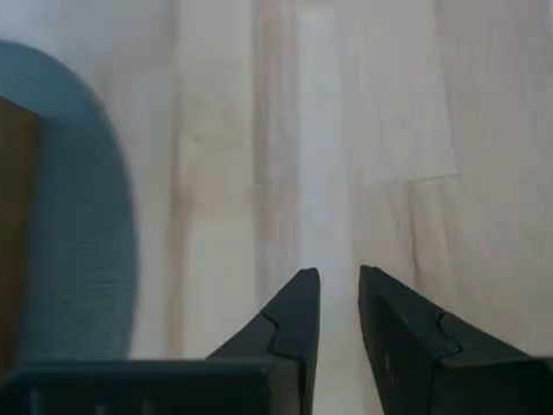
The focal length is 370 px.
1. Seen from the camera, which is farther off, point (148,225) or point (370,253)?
point (148,225)
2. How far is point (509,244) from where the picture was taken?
0.141 m
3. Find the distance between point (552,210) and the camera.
0.139 m
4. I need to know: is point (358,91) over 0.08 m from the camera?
yes
